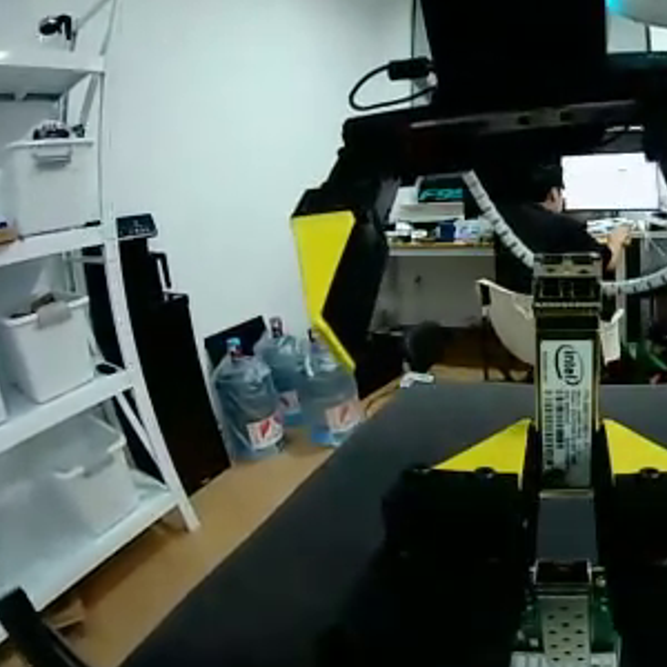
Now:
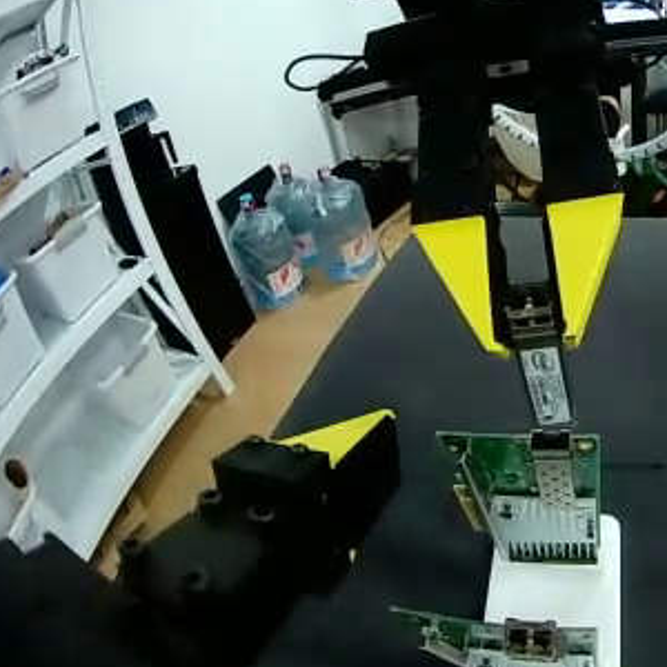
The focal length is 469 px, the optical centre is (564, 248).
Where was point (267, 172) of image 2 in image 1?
[258, 322]
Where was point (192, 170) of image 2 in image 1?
[183, 299]
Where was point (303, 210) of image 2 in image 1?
[290, 366]
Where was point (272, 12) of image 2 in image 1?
[280, 163]
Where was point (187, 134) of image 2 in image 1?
[184, 264]
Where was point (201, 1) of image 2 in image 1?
[214, 133]
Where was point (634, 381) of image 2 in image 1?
hidden
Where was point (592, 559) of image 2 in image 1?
out of view
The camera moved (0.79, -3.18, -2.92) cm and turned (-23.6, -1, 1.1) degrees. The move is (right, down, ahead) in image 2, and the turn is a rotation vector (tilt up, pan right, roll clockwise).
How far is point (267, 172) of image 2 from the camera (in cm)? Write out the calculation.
In image 1: (258, 322)
Lens distortion: too large to triangulate
Estimated depth ~ 207.5 cm
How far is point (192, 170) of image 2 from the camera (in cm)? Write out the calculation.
In image 1: (183, 299)
Lens distortion: too large to triangulate
Estimated depth ~ 129.2 cm
